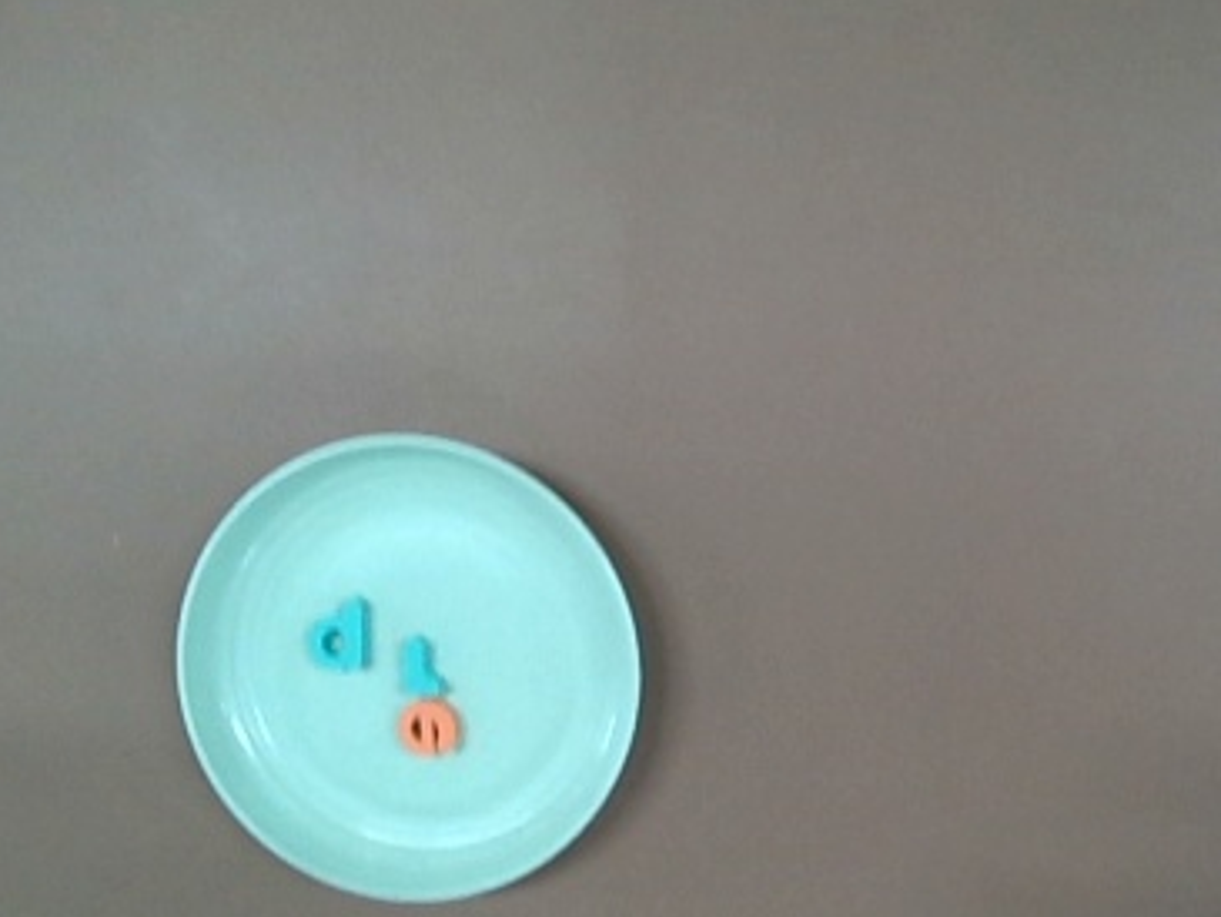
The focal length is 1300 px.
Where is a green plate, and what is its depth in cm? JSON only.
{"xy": [470, 560], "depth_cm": 56.0}
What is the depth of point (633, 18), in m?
0.539
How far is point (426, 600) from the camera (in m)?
0.564
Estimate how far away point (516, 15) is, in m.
0.541
